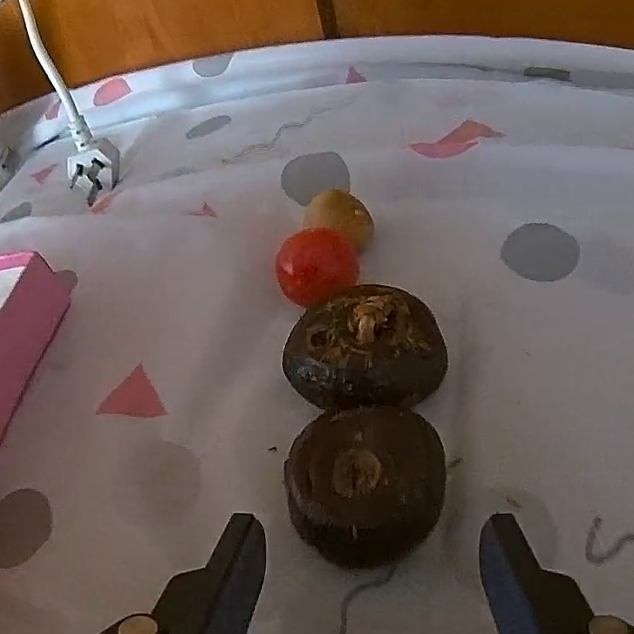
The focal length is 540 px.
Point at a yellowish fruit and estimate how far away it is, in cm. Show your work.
Position in the image: (341, 212)
Edges: (310, 202), (373, 230)
Apparent size = √((373 - 310)² + (230 - 202)²) = 69 px
Real size ≈ 2.6 cm
Distance from the camera = focal length · real size / apparent size = 540 · 2.6 / 69 = 20.3 cm
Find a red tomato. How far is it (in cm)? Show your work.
Position in the image: (317, 262)
Edges: (278, 281), (352, 245)
Apparent size = √((352 - 278)² + (281 - 245)²) = 82 px
Real size ≈ 2.8 cm
Distance from the camera = focal length · real size / apparent size = 540 · 2.8 / 82 = 18.4 cm
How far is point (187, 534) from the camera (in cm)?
14.3
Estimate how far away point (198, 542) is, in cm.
14.1
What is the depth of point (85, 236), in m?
0.226
